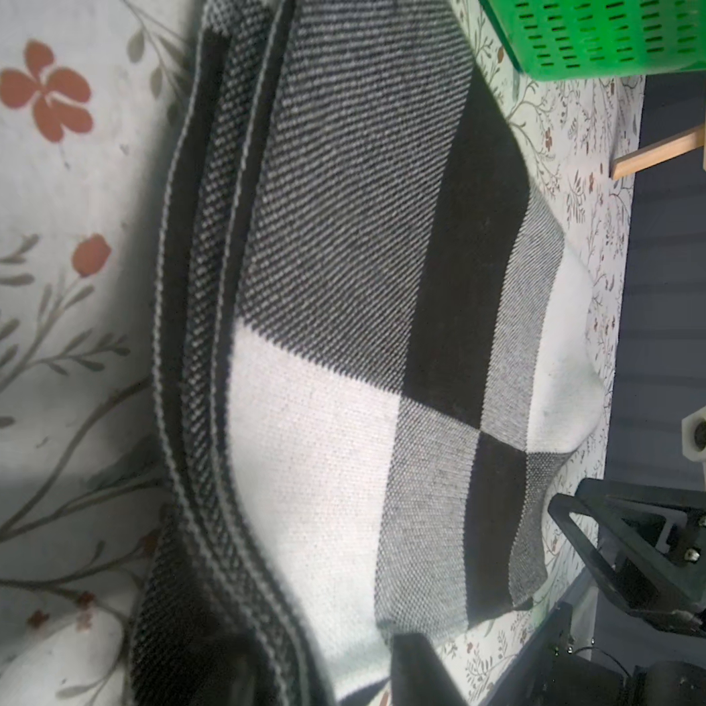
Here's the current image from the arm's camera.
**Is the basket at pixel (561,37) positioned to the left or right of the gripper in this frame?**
Right, judging by the image.

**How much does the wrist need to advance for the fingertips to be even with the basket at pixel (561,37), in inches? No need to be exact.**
About 8 in, forward only.

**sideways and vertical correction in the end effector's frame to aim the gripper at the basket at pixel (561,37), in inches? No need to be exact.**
Shift 5 in right and 5 in up.

